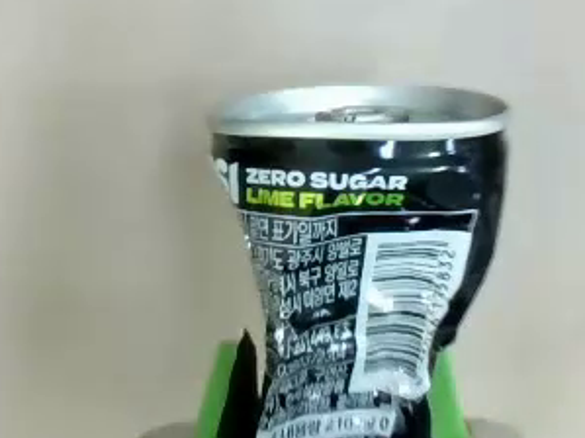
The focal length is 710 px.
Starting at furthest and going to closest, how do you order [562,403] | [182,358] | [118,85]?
[562,403] → [182,358] → [118,85]

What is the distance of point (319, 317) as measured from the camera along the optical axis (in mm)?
118

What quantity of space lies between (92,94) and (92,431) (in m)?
0.101

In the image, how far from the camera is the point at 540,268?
0.683 ft

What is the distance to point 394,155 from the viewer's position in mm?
109

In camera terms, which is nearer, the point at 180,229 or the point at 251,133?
the point at 251,133

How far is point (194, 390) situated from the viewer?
203mm

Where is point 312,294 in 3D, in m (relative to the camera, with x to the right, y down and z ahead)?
(0.003, 0.013, 0.118)

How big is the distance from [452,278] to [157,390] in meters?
0.115

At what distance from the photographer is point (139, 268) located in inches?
7.52

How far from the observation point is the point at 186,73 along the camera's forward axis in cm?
17.8

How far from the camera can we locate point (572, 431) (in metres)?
0.229

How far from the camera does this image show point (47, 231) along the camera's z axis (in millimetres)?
185

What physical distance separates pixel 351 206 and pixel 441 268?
0.76 inches

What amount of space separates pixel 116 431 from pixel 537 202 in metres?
0.143

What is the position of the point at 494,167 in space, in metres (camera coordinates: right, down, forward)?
(0.033, -0.008, 0.114)

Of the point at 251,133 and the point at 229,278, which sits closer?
the point at 251,133

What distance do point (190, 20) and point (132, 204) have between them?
0.051m

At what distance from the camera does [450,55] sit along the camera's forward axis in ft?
0.609

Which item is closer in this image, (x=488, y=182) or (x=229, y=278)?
(x=488, y=182)

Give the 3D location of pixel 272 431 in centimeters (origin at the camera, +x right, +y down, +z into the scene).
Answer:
(-0.3, 3.8, 12.2)

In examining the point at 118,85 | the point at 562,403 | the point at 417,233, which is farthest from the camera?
the point at 562,403

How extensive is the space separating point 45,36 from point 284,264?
0.321ft
